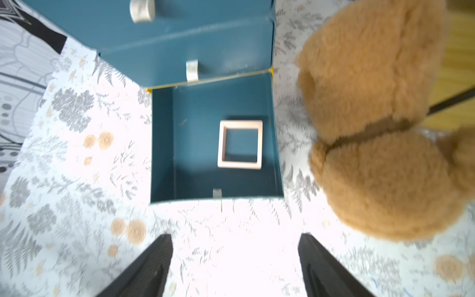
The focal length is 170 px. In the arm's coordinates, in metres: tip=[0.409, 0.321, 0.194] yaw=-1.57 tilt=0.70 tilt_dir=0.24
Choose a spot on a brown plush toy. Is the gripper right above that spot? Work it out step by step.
Brown plush toy: at (396, 182)
Spot straight below the gripper: (257, 207)
Error right in the image ≈ 0.131 m
Error up in the image ≈ 0.035 m
Image right, in the arm's axes = (cos(yaw), sin(yaw)) = (cos(-1.57), sin(-1.57)) = (0.001, -1.000)
Image up, in the arm's axes = (-sin(yaw), cos(yaw)) = (1.000, 0.001)
Move = error right × image right + error up × image up = 0.131 × (0.001, -1.000) + 0.035 × (1.000, 0.001) = (0.035, -0.131) m
Target = tip + move = (0.409, 0.321) + (0.035, -0.131) = (0.444, 0.190) m
Length of the move = √(0.035² + (-0.131)²) = 0.136 m
Lined up (within 0.02 m)? 0.136 ≥ 0.02, so no
